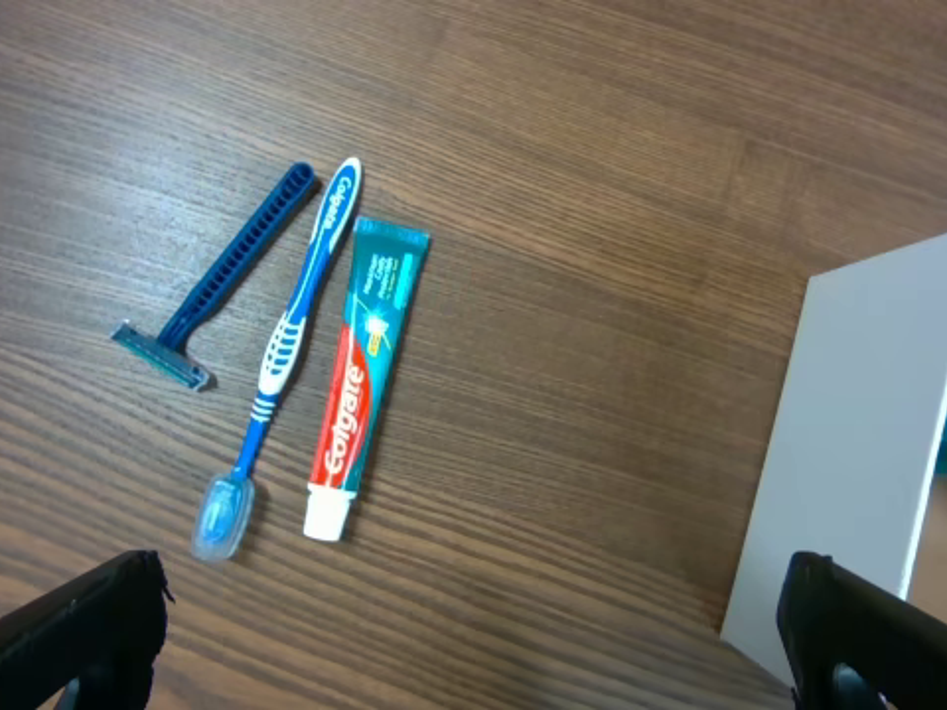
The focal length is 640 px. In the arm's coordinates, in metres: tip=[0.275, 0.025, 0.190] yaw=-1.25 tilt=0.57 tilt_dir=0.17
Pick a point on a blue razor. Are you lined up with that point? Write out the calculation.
Blue razor: at (162, 348)
Going straight down, the gripper lands at: (431, 475)
Gap right in the image ≈ -0.115 m
Gap up in the image ≈ 0.055 m
Image right, in the arm's axes = (cos(yaw), sin(yaw)) = (cos(-1.25), sin(-1.25)) = (0.315, -0.949)
Image up, in the arm's axes = (-sin(yaw), cos(yaw)) = (0.949, 0.315)
Move = gap right * image right + gap up * image up = -0.115 * (0.315, -0.949) + 0.055 * (0.949, 0.315) = (0.016, 0.126) m
Target = tip + move = (0.275, 0.025) + (0.016, 0.126) = (0.291, 0.151) m
Distance to move = sqrt(0.016^2 + 0.126^2) = 0.127 m
Lined up (within 0.02 m)? 0.127 >= 0.02, so no
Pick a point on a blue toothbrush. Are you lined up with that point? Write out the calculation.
Blue toothbrush: at (231, 492)
Going straight down, the gripper lands at: (431, 475)
Gap right in the image ≈ -0.084 m
Gap up in the image ≈ -0.006 m
Image right, in the arm's axes = (cos(yaw), sin(yaw)) = (cos(-1.25), sin(-1.25)) = (0.315, -0.949)
Image up, in the arm's axes = (-sin(yaw), cos(yaw)) = (0.949, 0.315)
Move = gap right * image right + gap up * image up = -0.084 * (0.315, -0.949) + (-0.006) * (0.949, 0.315) = (-0.032, 0.078) m
Target = tip + move = (0.275, 0.025) + (-0.032, 0.078) = (0.243, 0.103) m
Distance to move = sqrt((-0.032)^2 + 0.078^2) = 0.084 m
Lined up (within 0.02 m)? 0.084 >= 0.02, so no
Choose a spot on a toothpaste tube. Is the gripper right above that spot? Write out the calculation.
Toothpaste tube: at (389, 247)
Going straight down, the gripper lands at: (431, 475)
Gap right in the image ≈ -0.021 m
Gap up in the image ≈ 0.104 m
Image right, in the arm's axes = (cos(yaw), sin(yaw)) = (cos(-1.25), sin(-1.25)) = (0.315, -0.949)
Image up, in the arm's axes = (-sin(yaw), cos(yaw)) = (0.949, 0.315)
Move = gap right * image right + gap up * image up = -0.021 * (0.315, -0.949) + 0.104 * (0.949, 0.315) = (0.092, 0.053) m
Target = tip + move = (0.275, 0.025) + (0.092, 0.053) = (0.367, 0.078) m
Distance to move = sqrt(0.092^2 + 0.053^2) = 0.106 m
Lined up (within 0.02 m)? 0.106 >= 0.02, so no
